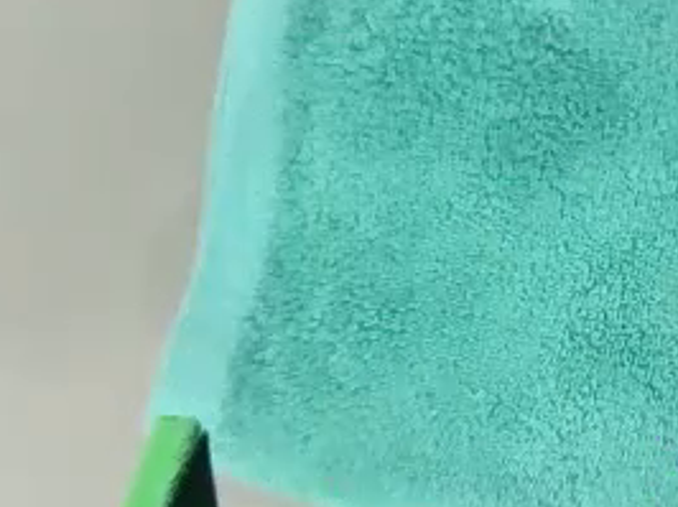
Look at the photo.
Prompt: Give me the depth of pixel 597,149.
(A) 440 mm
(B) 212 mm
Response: (B) 212 mm

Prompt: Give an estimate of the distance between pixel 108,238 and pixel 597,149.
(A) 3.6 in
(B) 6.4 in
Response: (B) 6.4 in

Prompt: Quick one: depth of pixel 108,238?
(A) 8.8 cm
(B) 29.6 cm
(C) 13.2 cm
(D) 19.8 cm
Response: (B) 29.6 cm

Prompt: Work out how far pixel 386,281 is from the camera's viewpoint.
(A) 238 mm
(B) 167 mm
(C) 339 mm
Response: (A) 238 mm

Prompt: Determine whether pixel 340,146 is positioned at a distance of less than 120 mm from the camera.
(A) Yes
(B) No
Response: (B) No

